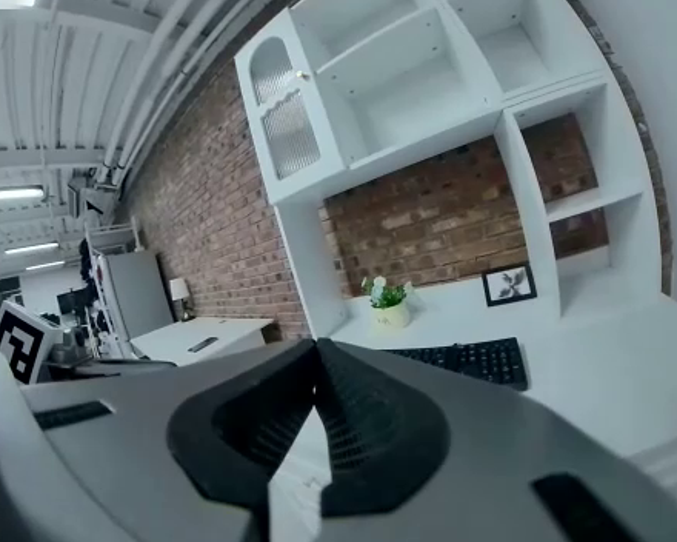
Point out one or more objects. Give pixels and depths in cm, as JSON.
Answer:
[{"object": "keyboard", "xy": [468, 362], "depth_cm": 44.4}]

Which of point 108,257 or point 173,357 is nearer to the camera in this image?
point 173,357

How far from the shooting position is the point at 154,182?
1.895 metres

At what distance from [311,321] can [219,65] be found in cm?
173.9

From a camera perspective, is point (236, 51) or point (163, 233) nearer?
point (236, 51)

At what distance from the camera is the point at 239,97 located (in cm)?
107.5

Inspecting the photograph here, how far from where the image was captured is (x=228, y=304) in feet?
5.238

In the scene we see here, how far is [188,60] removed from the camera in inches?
40.00

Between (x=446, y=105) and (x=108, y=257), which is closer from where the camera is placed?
(x=446, y=105)

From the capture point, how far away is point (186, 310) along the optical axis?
1.887 meters

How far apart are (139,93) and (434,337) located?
250.8cm

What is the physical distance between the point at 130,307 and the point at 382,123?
256.9cm

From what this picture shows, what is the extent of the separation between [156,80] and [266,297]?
1817mm

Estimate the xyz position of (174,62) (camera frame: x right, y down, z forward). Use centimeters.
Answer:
(-110.3, -135.6, 94.8)

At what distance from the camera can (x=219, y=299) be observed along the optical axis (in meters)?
1.649

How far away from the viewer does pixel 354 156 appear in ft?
2.122

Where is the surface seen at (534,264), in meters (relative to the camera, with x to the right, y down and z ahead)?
(0.563, 0.002, 0.573)

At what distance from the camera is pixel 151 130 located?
1.570 m
